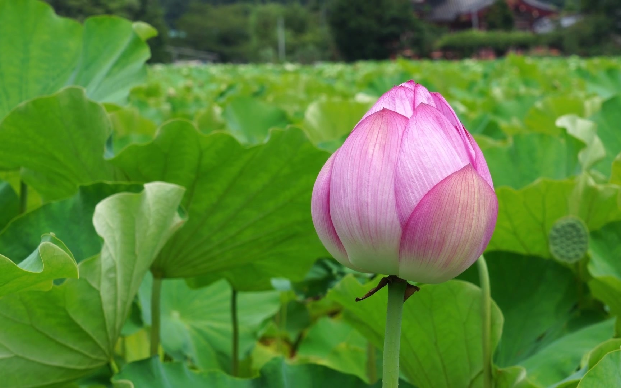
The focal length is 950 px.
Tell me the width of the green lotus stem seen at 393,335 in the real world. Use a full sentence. The real-world width of the green lotus stem seen at 393,335 is close to 1.1 centimeters.
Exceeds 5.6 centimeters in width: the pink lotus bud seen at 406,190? yes
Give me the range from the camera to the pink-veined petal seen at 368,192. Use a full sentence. In this image, the depth of the pink-veined petal seen at 368,192 is roughly 62.1 centimeters.
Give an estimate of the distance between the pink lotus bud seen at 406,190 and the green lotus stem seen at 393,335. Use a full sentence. The Euclidean distance from the pink lotus bud seen at 406,190 to the green lotus stem seen at 393,335 measures 9.9 centimeters.
